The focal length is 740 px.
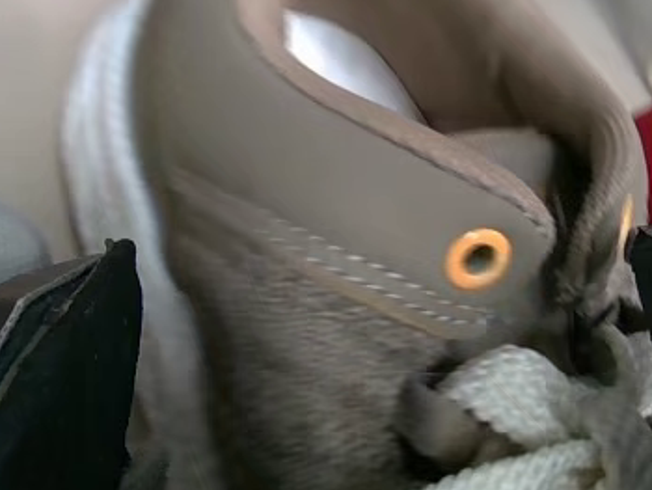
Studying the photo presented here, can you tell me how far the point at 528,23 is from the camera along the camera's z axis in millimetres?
110

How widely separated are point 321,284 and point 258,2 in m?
0.038

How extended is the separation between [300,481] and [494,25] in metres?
0.073

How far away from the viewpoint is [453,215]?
87 millimetres

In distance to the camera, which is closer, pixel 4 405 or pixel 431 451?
pixel 4 405

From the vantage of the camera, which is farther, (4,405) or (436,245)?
(436,245)

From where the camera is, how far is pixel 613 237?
97 millimetres

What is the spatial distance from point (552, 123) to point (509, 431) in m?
0.046

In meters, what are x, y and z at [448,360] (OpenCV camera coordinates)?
(0.015, 0.014, 0.091)

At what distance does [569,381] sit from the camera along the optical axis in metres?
0.091

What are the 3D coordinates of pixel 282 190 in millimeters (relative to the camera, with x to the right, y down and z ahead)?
(-5, -7, 88)

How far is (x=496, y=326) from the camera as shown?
0.094 metres

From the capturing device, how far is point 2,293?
2.97 inches

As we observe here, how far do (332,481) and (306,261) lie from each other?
2.8 centimetres

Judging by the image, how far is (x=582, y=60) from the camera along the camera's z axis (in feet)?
0.347

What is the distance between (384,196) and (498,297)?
0.020m

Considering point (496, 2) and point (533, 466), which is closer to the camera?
point (533, 466)

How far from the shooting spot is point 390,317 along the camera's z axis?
0.088m

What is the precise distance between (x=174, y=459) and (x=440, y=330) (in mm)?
45

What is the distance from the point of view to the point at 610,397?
0.089m

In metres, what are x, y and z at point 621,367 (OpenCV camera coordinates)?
(0.038, 0.016, 0.095)
